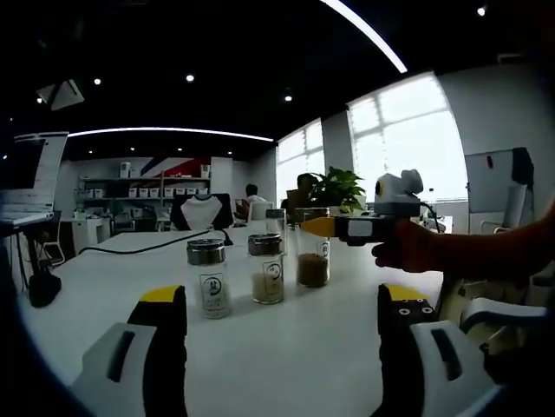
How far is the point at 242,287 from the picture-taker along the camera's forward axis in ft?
0.86

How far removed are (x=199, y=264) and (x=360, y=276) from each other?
0.847 feet

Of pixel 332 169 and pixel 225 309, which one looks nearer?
pixel 225 309

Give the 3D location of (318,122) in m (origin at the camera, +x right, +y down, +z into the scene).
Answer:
(0.706, -1.693, 3.335)

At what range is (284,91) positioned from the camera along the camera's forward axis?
2759mm

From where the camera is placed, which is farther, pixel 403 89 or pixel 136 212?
pixel 136 212

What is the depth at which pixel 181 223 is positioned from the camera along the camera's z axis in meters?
1.13

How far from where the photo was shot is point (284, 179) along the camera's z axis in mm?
4303

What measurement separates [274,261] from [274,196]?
442.2 cm

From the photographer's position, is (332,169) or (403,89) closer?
(332,169)

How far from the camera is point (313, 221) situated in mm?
239

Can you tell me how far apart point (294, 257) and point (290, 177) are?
12.295ft

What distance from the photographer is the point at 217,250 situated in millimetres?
180

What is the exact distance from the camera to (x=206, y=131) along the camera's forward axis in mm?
3343

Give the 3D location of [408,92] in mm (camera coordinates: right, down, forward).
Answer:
(1761, -1623, 1737)

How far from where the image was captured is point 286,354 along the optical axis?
0.381 feet

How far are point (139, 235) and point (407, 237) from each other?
1072 mm

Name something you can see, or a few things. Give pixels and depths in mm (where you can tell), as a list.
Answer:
- black cable (138, 251)
- potted plant (334, 187): 982 mm
